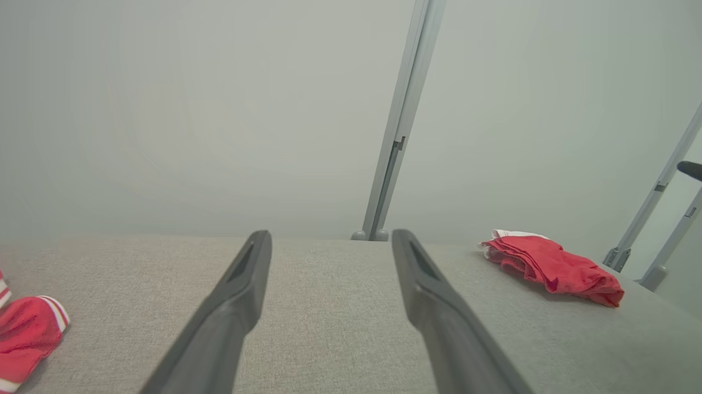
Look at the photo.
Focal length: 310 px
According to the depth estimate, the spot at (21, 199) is 565 millimeters from the camera.
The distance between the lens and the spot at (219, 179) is 668 millimeters.
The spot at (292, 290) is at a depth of 337 millimeters.
